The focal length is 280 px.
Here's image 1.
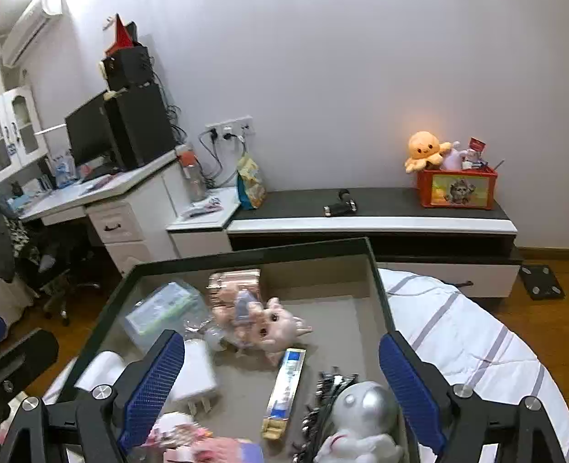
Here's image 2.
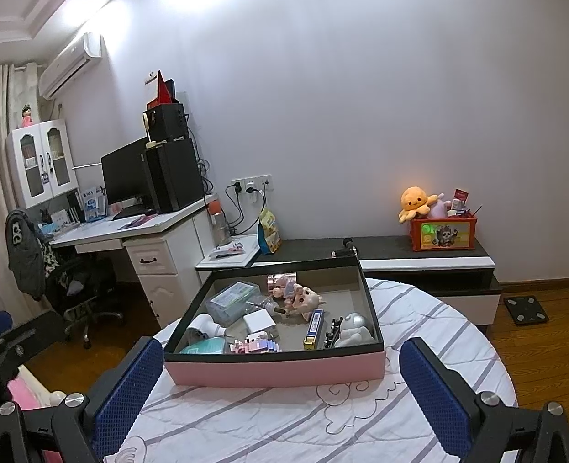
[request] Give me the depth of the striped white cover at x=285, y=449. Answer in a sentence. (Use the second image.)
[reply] I'd say 22.4 centimetres.
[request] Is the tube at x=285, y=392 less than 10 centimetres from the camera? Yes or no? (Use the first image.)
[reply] No
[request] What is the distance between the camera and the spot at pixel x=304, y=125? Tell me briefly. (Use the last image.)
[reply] Roughly 140.8 centimetres from the viewpoint.
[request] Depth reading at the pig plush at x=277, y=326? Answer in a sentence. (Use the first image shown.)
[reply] That's 22.2 centimetres.
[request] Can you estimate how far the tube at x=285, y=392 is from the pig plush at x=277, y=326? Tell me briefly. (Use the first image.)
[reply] approx 5.7 centimetres
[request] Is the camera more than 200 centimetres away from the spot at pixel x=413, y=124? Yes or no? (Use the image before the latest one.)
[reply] No
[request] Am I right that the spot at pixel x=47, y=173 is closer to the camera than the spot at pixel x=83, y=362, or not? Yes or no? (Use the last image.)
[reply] No
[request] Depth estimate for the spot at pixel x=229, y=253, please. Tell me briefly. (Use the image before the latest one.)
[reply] Roughly 29.8 centimetres from the viewpoint.
